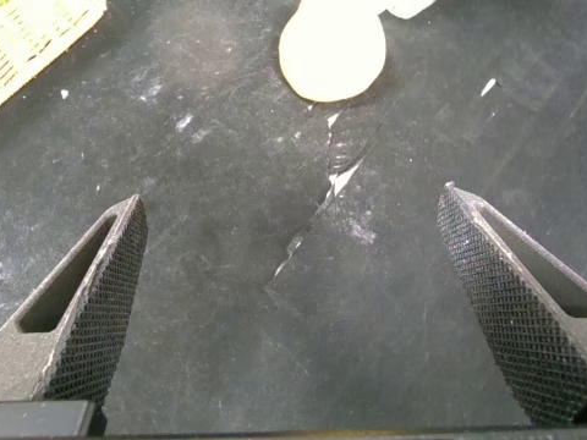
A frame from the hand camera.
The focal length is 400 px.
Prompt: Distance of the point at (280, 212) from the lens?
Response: 26.7 cm

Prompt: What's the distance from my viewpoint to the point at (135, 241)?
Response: 10.4 cm

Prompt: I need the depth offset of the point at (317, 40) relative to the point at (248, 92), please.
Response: -4.3 cm

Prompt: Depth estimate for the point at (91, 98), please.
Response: 27.2 cm

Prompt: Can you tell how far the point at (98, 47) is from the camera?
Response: 28.5 cm

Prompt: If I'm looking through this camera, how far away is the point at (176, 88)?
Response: 28.4 cm

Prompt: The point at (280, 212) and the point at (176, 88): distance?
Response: 12.1 cm

